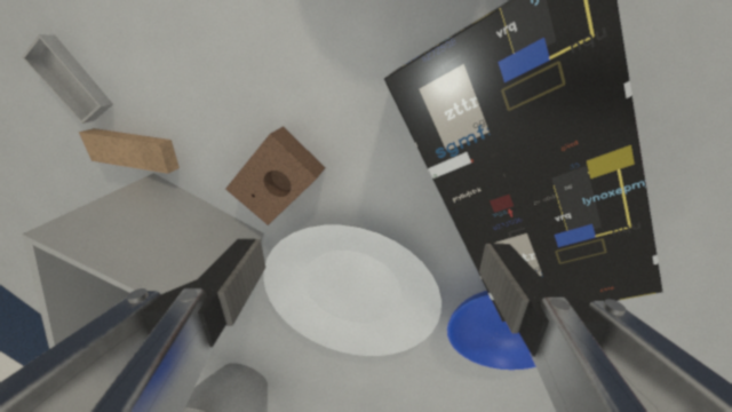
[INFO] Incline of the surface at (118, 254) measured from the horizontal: 90 degrees
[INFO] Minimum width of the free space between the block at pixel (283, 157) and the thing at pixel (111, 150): 0.075 metres
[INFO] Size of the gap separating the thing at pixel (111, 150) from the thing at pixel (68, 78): 0.009 metres
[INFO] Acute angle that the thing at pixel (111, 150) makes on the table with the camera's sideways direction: 5 degrees
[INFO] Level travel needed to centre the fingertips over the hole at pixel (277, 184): 0.122 metres
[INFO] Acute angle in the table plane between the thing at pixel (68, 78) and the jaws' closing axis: 62 degrees
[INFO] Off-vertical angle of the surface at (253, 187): 90 degrees
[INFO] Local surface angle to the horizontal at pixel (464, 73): 0 degrees
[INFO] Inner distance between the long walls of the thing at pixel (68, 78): 0.035 metres
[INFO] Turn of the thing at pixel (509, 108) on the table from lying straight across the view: 60 degrees
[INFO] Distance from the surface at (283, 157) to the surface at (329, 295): 0.205 metres
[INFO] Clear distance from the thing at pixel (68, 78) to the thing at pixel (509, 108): 0.296 metres
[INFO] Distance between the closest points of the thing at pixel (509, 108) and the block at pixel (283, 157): 0.101 metres
